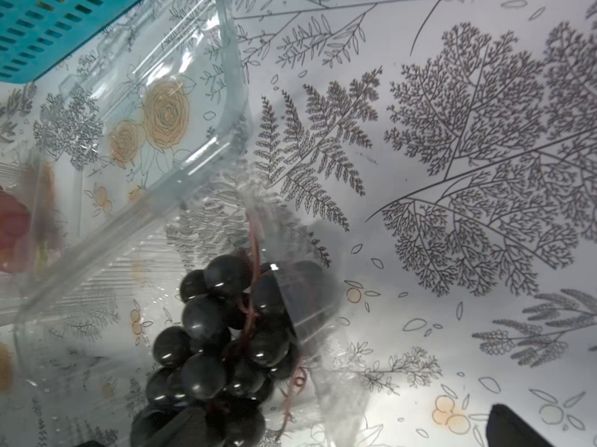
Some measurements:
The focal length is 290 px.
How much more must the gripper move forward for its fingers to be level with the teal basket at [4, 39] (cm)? 16.7 centimetres
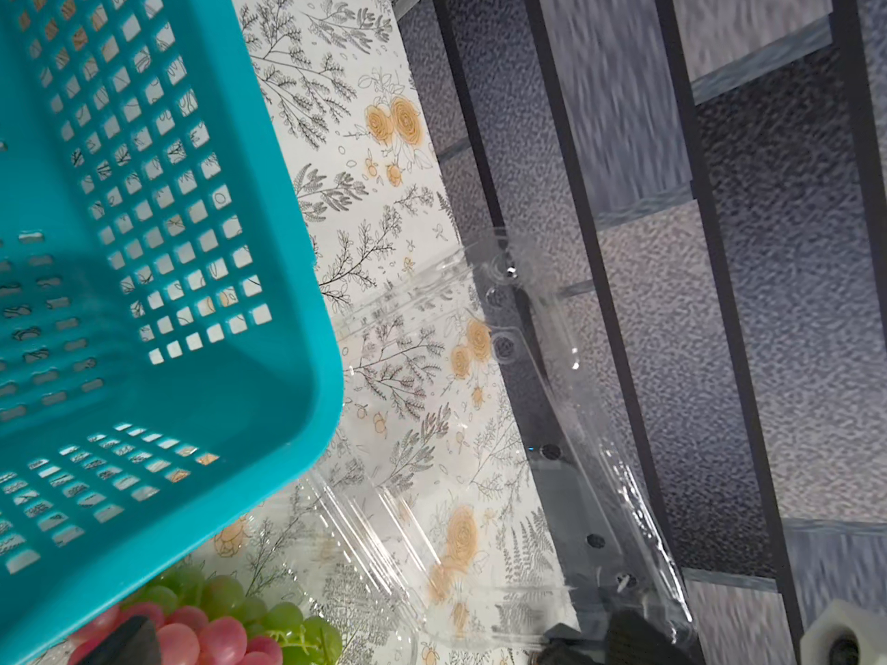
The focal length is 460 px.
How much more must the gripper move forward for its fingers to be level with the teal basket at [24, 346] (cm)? 11.1 centimetres
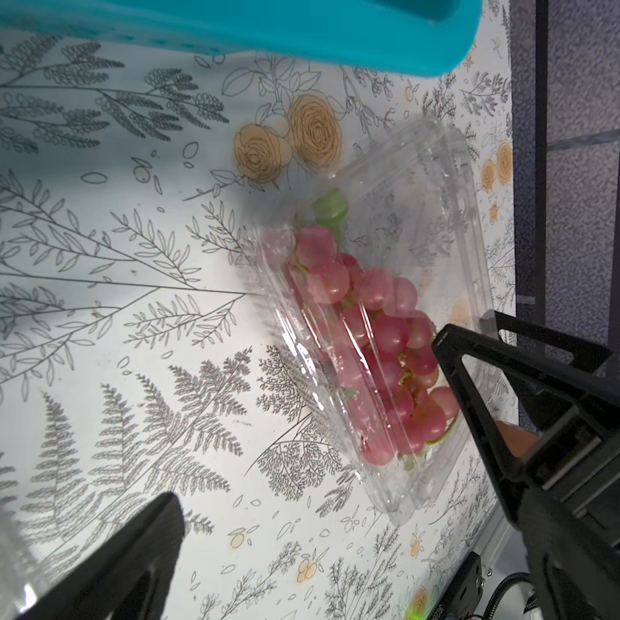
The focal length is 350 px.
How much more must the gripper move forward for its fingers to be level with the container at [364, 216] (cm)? 17.3 centimetres
